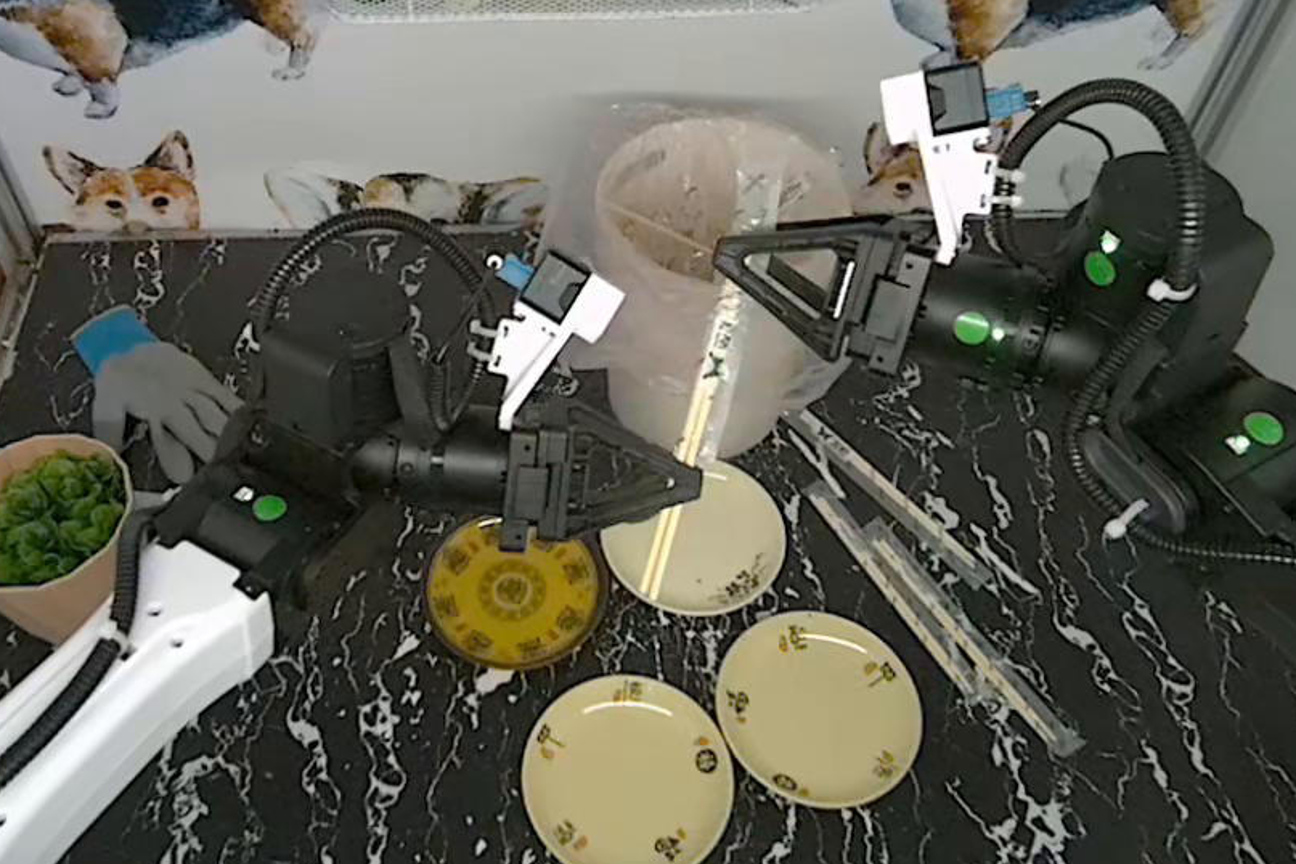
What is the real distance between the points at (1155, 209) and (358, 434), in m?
0.365
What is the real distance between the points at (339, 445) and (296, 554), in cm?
5.4
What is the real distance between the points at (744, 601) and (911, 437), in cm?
23.9
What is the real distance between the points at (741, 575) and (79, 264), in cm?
73.6
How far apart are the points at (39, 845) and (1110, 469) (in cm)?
45.6
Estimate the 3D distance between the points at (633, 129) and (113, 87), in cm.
52.1
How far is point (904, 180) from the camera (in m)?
1.256
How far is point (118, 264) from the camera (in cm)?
122.5
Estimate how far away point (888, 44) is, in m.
1.131
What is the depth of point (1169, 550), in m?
0.516
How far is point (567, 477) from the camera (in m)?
0.608
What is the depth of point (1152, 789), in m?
0.878
